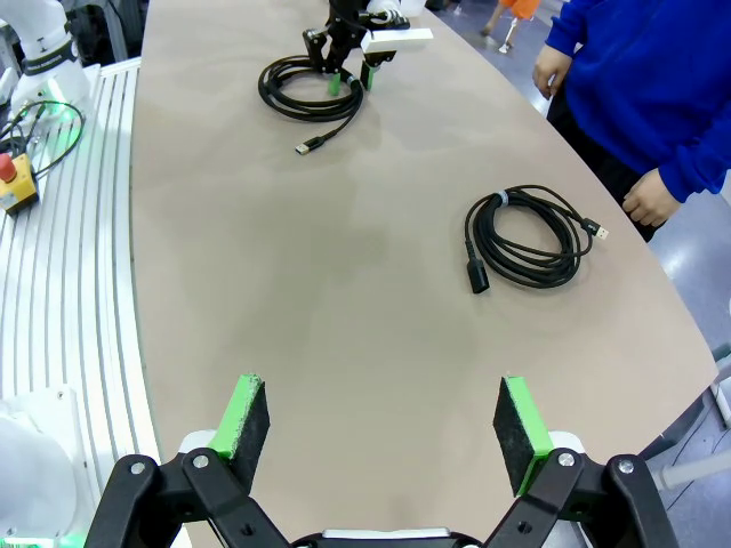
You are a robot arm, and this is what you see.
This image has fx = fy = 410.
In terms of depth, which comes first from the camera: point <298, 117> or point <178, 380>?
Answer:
point <178, 380>
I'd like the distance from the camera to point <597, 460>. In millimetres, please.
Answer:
309
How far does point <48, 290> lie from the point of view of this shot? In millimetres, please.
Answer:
479
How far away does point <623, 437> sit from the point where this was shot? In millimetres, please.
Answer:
328
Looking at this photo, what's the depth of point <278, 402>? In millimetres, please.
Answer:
315
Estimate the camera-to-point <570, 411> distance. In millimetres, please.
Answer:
338
